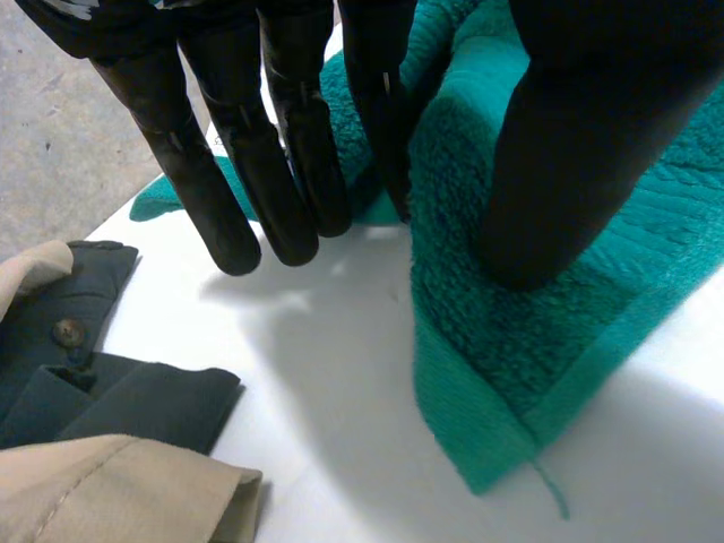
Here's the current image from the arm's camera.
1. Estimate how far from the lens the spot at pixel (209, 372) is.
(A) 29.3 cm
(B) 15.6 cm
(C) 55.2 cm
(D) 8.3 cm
B
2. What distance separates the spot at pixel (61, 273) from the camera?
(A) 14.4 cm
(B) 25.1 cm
B
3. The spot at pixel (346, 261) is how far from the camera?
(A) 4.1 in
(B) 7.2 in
B
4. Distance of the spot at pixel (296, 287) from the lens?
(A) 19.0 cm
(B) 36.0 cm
A
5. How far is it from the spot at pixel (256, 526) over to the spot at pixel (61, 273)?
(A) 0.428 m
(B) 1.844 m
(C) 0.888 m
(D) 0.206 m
D
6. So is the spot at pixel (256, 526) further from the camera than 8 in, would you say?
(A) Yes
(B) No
B
